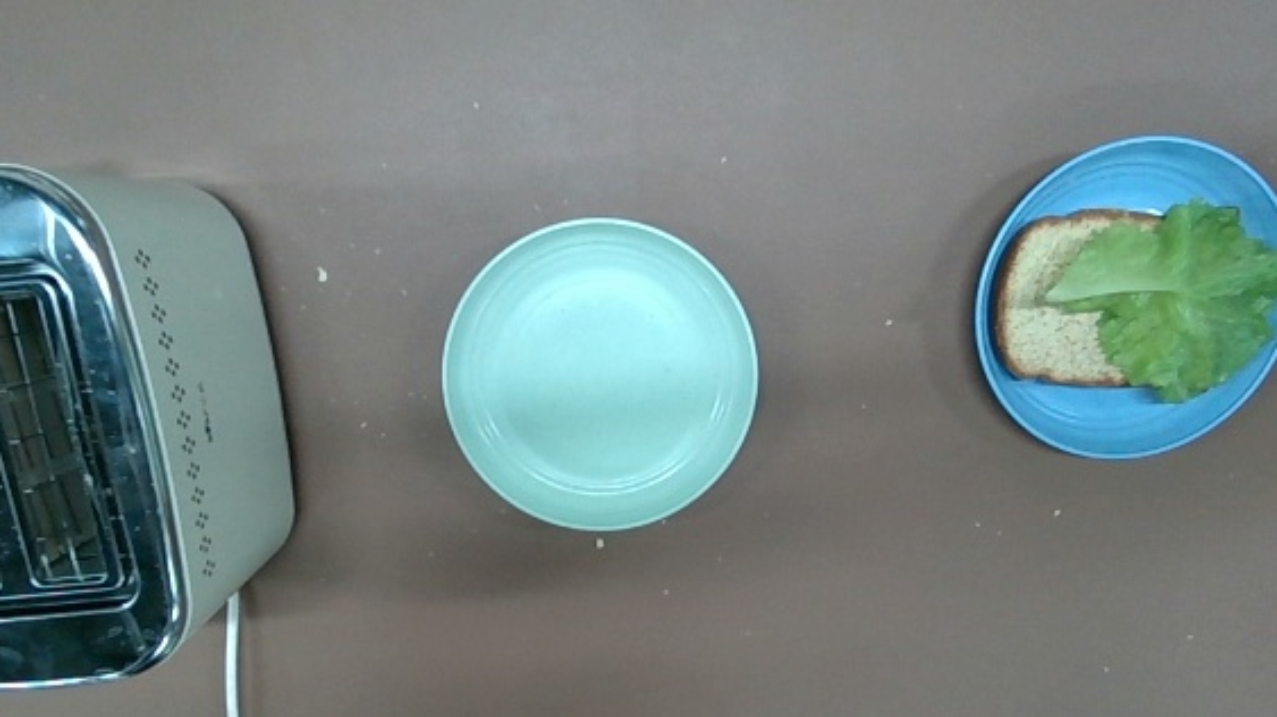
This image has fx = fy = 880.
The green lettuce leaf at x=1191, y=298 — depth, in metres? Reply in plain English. The camera sees the green lettuce leaf at x=1191, y=298 at a depth of 0.53 m.
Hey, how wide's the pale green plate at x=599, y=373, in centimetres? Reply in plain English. The width across the pale green plate at x=599, y=373 works out to 20 cm.
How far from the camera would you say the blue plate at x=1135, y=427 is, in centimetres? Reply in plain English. The depth of the blue plate at x=1135, y=427 is 57 cm.
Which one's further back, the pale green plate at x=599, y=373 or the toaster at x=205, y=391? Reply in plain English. Given the pale green plate at x=599, y=373 and the toaster at x=205, y=391, the farther one from the lens is the pale green plate.
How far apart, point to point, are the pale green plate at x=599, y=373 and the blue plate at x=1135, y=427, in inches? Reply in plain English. Measured point to point, the pale green plate at x=599, y=373 and the blue plate at x=1135, y=427 are 14 in apart.
